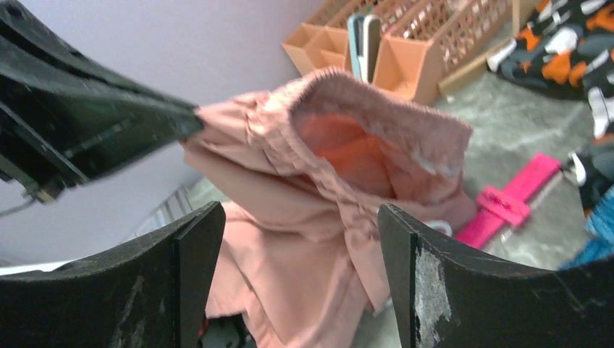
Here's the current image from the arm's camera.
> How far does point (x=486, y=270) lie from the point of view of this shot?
about 6.7 centimetres
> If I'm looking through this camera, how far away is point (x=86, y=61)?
about 18.5 centimetres
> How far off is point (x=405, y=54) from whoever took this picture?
about 48.0 centimetres
